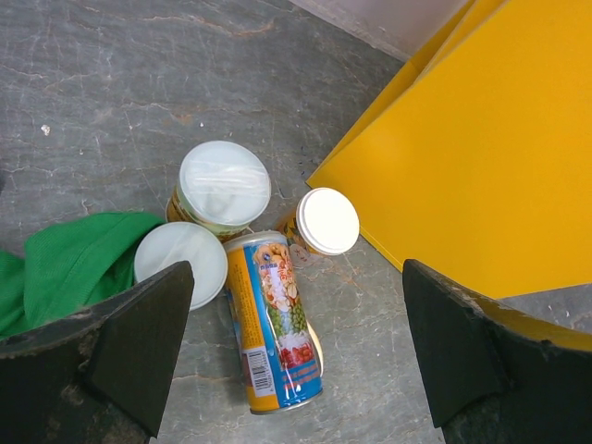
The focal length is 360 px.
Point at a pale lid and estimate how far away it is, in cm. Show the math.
Position in the image: (173, 242)
Edge pixels: (142, 240), (224, 282)
Apparent size = sqrt((224 - 142)^2 + (282 - 240)^2) = 92 px
True size: about 6.8 cm
Distance = focal length * true size / apparent size = 360 * 6.8 / 92 = 26.6 cm
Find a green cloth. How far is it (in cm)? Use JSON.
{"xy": [77, 264], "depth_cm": 26.0}
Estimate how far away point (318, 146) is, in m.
0.464
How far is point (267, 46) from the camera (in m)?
0.482
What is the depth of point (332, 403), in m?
0.358
